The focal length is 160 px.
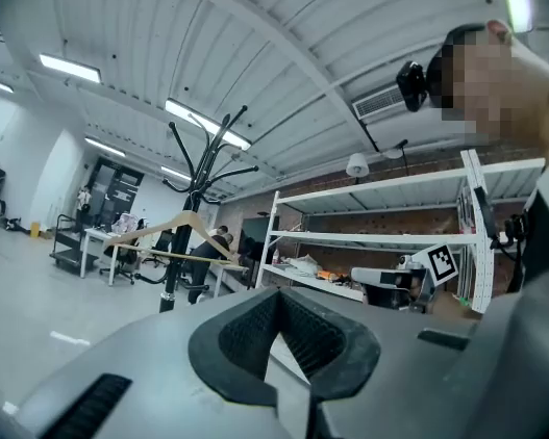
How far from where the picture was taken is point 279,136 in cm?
226.2

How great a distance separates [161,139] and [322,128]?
129.52 inches

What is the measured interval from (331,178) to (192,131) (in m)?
2.42

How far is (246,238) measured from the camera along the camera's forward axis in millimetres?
2800

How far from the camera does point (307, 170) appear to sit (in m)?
2.64

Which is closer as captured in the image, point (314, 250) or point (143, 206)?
point (314, 250)

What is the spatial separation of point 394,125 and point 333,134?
2.872 ft

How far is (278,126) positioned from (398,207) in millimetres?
1859

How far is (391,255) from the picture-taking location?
139.8 cm

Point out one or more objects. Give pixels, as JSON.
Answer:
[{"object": "hanger", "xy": [164, 232]}]

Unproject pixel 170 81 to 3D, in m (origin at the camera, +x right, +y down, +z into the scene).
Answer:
(-1.344, -1.763, 1.382)

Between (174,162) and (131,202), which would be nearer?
(174,162)

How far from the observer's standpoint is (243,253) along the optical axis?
279.4 cm

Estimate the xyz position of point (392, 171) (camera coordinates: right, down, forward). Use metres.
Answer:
(1.411, -0.571, 1.579)

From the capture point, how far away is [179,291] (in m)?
2.66

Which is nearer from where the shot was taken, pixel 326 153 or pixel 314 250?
pixel 314 250

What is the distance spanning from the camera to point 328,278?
54.51 inches

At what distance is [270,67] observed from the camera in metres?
1.19
